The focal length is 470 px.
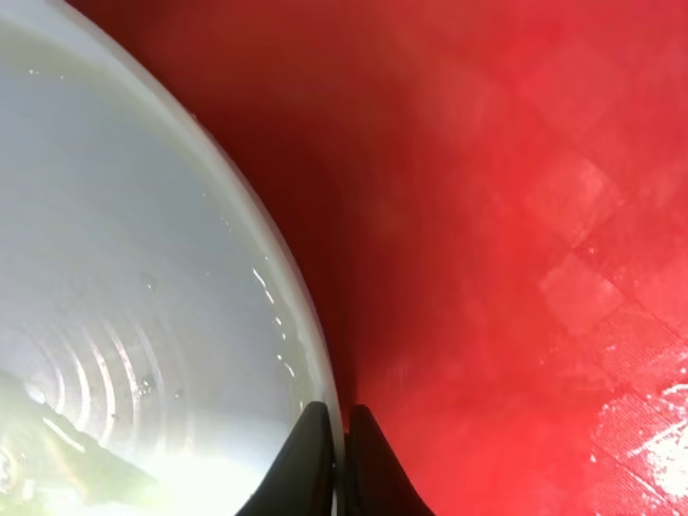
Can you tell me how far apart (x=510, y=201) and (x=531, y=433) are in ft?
0.156

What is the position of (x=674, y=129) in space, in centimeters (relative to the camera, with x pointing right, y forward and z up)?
(5.2, 7.3, 2.0)

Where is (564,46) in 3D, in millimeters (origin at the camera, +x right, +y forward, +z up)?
(35, 73, 33)

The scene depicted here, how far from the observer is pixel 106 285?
108 mm

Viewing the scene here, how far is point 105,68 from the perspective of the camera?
91 millimetres

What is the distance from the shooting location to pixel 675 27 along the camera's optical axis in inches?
2.73

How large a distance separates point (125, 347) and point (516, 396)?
0.090m

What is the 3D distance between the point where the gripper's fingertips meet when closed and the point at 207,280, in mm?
41

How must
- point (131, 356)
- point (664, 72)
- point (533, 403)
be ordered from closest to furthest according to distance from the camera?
point (664, 72) < point (533, 403) < point (131, 356)

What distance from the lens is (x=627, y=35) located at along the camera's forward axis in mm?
71

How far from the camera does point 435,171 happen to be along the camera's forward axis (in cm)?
8.3

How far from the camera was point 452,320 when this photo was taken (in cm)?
9.0

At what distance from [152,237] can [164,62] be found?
0.118 ft

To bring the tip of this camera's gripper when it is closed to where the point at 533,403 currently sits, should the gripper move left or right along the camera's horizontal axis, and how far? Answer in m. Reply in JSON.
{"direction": "right", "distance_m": 0.039}

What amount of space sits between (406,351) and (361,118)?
0.153 feet

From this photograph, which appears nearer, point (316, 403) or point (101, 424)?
point (316, 403)

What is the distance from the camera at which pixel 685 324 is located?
81mm

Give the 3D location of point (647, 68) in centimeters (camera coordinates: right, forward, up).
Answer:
(4.7, 7.1, 2.9)

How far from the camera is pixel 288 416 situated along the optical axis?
105mm

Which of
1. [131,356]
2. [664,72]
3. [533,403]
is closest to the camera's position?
[664,72]

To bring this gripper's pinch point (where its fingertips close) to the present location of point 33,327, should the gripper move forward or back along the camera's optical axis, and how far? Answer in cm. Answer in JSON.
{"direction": "forward", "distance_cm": 2.2}

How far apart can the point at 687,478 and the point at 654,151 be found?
0.062 m

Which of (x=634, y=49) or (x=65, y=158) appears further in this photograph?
(x=65, y=158)

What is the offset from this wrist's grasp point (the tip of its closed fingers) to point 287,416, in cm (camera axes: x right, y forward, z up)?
(-1.1, 1.1, -0.2)

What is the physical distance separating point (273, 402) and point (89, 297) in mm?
51

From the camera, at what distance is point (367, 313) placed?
94mm
